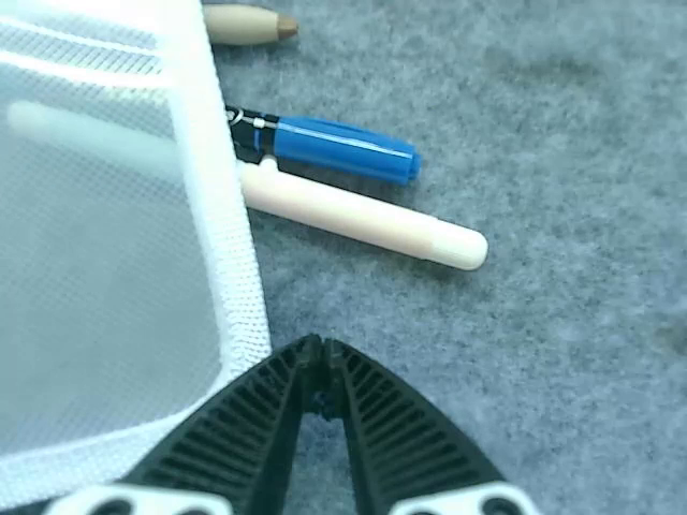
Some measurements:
the brown-tipped stick at (248, 21) ↔ the cream pen at (365, 220) distance (millimetres): 68
sensor-to-point at (262, 132) distance (millimetres): 132
depth of the cream pen at (365, 220) (millimetres): 131
the brown-tipped stick at (248, 21) distance from viewpoint (millimetres): 141
depth to the blue pen at (334, 145) (millimetres): 132
depth of the point at (497, 61) (millimetres): 146
